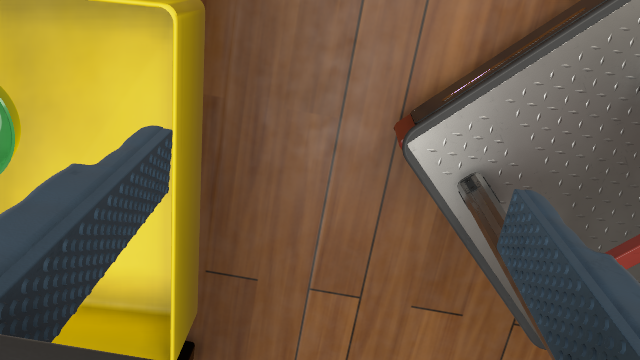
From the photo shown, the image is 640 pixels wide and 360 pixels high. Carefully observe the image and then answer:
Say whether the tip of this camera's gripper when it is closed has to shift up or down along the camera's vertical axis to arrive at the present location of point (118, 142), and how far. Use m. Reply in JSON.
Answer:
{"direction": "up", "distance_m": 0.038}

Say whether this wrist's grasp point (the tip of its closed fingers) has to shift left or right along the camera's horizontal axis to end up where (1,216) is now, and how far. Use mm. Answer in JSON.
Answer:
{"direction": "left", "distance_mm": 76}

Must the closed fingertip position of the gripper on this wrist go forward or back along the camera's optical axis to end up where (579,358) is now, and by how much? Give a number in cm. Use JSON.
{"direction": "back", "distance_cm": 6.7}

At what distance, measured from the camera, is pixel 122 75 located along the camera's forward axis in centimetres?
51.5

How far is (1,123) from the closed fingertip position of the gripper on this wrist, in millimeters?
340

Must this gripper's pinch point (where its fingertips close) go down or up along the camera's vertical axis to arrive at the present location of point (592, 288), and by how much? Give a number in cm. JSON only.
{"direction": "down", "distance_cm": 2.3}

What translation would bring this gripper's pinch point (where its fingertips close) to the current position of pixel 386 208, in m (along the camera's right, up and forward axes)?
(0.149, -0.063, 1.156)

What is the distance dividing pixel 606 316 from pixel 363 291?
1.337 m

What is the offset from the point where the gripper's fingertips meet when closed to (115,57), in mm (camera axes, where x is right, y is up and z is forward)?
(-186, 111, 301)

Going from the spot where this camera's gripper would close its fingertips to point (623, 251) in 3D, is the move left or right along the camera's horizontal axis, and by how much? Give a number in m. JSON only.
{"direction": "right", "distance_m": 0.456}

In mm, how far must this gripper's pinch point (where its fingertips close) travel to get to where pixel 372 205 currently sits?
1162

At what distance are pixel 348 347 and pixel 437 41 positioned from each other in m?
0.797

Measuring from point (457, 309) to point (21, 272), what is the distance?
4.701 ft

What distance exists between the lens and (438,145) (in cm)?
110.7

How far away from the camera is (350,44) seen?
123.6cm

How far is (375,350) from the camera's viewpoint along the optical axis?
1.505 meters

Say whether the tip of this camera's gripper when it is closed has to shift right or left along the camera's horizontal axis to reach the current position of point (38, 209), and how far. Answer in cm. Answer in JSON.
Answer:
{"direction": "left", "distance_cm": 7.0}

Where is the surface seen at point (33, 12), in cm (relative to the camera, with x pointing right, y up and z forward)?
(-24.6, 14.4, 49.9)

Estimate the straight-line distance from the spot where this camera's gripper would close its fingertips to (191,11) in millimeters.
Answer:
294

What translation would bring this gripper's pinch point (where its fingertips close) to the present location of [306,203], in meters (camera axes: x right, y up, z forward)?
(-0.038, -0.052, 1.161)
